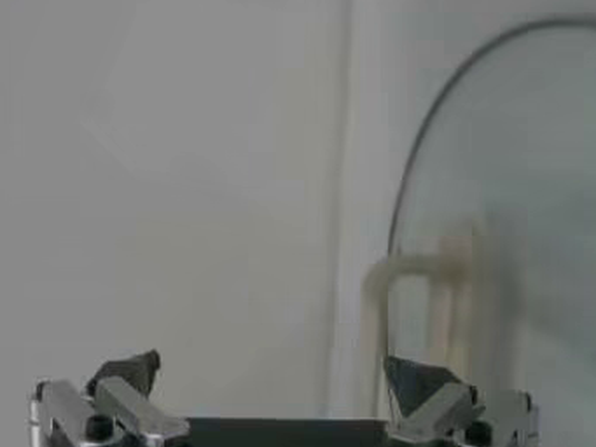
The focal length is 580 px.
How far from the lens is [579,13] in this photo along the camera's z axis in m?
0.219

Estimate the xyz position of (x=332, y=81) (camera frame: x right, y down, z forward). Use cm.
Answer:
(2.9, -12.4, 50.7)

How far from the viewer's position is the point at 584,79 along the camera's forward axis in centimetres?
21.4

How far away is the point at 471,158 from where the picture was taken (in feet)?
0.954

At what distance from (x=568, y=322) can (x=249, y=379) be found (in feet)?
1.203

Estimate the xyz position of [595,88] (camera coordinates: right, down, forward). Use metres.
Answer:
(0.103, -0.047, 0.209)

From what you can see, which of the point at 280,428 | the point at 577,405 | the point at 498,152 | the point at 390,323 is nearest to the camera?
the point at 280,428

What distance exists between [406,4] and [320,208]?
0.201 m

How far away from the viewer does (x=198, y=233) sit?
19.94 inches

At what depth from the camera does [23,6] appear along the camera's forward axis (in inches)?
17.60

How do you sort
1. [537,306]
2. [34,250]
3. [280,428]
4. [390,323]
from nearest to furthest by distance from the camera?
1. [280,428]
2. [537,306]
3. [390,323]
4. [34,250]

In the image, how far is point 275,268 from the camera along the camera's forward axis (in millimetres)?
526

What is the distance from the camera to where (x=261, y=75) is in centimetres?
49.5

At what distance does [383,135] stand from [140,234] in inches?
8.91

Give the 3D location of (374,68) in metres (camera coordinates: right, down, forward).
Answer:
(0.056, -0.115, 0.433)

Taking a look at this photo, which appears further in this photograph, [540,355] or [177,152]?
[177,152]

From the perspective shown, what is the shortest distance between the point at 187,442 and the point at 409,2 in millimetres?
313

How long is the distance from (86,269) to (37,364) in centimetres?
9.8

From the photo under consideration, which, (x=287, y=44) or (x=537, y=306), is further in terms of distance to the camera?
(x=287, y=44)

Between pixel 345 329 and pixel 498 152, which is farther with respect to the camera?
pixel 345 329

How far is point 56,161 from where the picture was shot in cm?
47.2

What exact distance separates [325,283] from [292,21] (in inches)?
9.22

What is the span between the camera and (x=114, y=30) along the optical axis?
465mm
